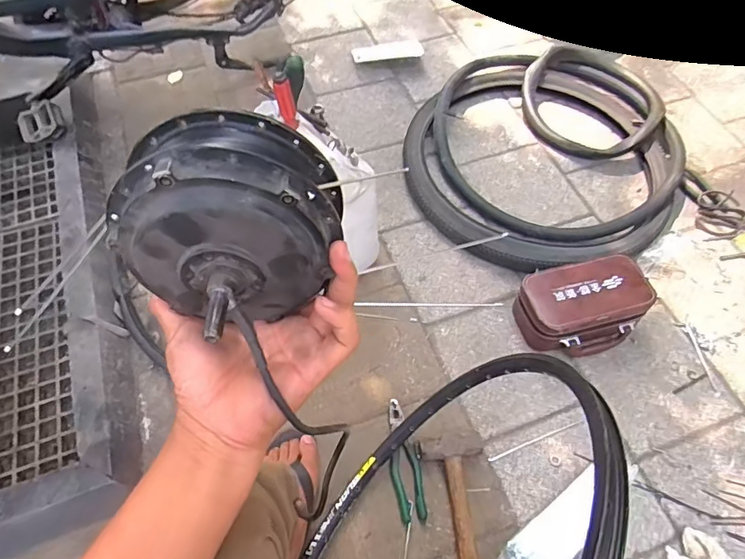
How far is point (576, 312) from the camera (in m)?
0.893
